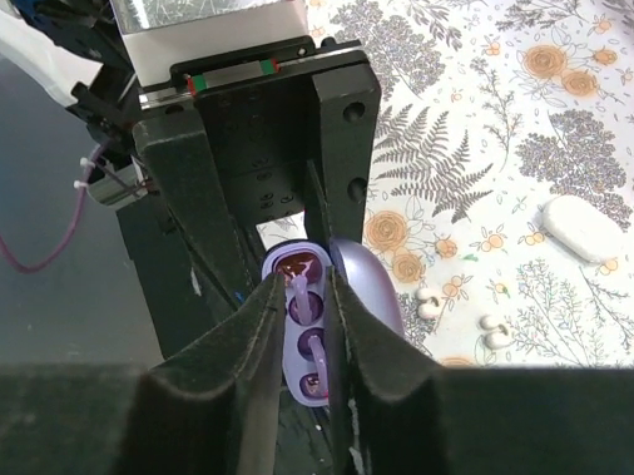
Q: Would you say the spot at pixel (21,276) sits under 1.2 metres away from the camera? Reply YES or NO.
A: YES
Q: So how far away from us is the spot at pixel (248,169) in this picture? Use m. Digits only.
A: 0.194
Q: Would you say the spot at pixel (578,1) sits under 0.4 metres away from the camera? Reply YES or NO.
A: NO
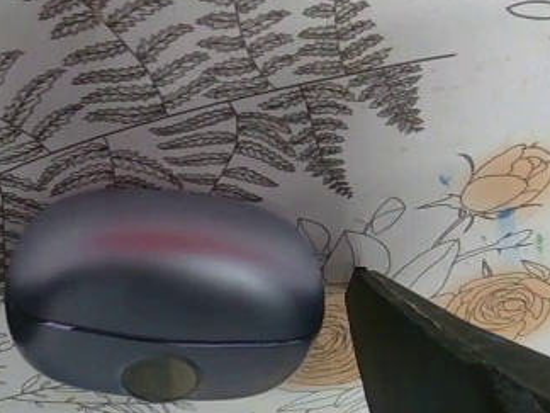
Q: Would you say the spot at pixel (430,323) sits under 0.06 metres away from the camera? Reply YES or NO.
A: NO
Q: So how far away from us is the spot at pixel (384,97) in this picture? Use m. Digits only.
A: 0.129
Q: Would you say the spot at pixel (151,257) sits under 0.066 metres away from the camera? Reply YES or NO.
A: NO
